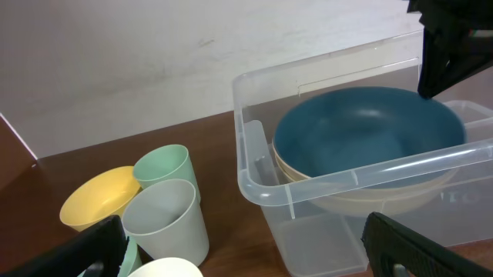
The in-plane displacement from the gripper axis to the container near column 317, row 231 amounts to 5.7cm right and 8.3cm down.
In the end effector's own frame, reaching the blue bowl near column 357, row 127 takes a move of 16.2cm right, 7.5cm down and 26.9cm forward.
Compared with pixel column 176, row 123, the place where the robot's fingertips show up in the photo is lower.
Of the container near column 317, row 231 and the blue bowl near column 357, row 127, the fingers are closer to the container.
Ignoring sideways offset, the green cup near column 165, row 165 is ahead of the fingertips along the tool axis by 23.8cm.
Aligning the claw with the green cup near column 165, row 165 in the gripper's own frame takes 11.9cm left and 12.1cm down.
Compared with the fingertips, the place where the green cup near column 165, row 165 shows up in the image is higher.
